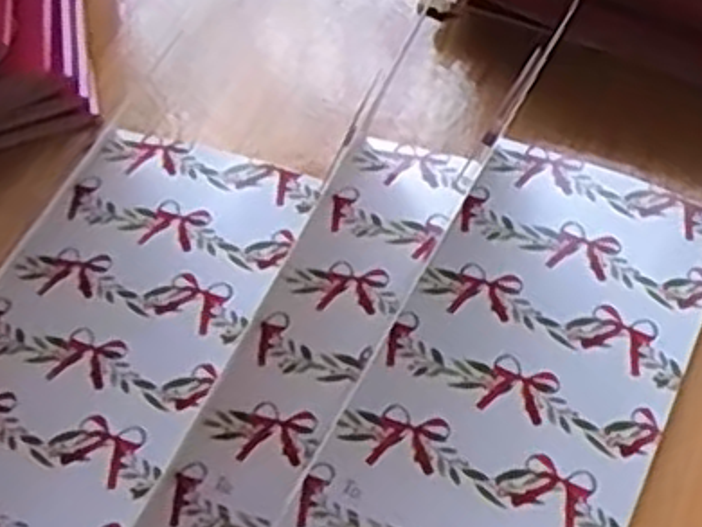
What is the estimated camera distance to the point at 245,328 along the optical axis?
32.3 cm

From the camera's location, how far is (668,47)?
1.161ft

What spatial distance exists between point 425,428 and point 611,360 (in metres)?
0.057

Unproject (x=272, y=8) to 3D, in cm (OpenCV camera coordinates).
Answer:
(-2.9, -9.9, 41.3)

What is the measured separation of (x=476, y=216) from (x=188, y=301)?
9.2 centimetres

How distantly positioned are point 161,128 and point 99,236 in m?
0.052

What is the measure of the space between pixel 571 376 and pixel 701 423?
39 millimetres

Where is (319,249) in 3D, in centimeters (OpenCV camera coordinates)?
(-0.9, -0.5, 33.6)

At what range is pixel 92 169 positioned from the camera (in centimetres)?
36.7

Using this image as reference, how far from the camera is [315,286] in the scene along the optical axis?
1.080 feet

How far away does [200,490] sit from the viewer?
0.973 ft

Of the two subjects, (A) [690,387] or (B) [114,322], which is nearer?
(A) [690,387]

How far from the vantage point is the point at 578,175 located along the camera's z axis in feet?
1.089

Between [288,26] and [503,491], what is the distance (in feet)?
0.686

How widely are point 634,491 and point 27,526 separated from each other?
0.162 meters

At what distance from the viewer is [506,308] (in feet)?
1.003

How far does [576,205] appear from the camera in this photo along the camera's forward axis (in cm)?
32.5

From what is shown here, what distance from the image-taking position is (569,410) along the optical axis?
28.6 cm

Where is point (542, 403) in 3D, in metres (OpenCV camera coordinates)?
(0.053, 0.039, 0.288)
